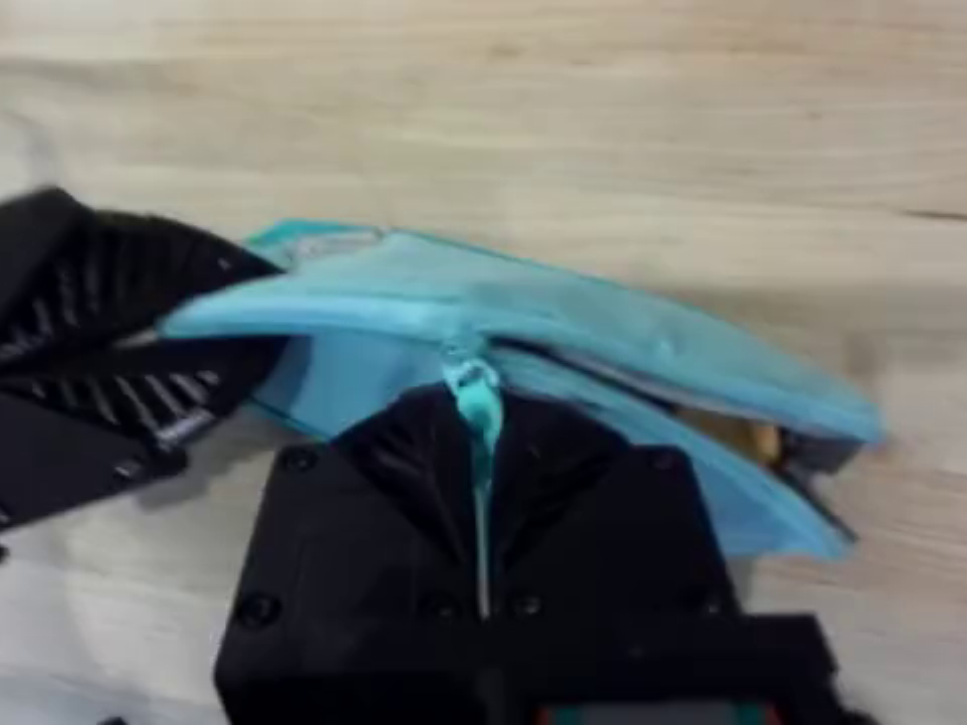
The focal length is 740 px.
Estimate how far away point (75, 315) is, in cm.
20.2
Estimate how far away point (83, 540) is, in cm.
32.2
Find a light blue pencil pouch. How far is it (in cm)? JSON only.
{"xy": [411, 311], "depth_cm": 20.5}
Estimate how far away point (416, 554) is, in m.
0.128
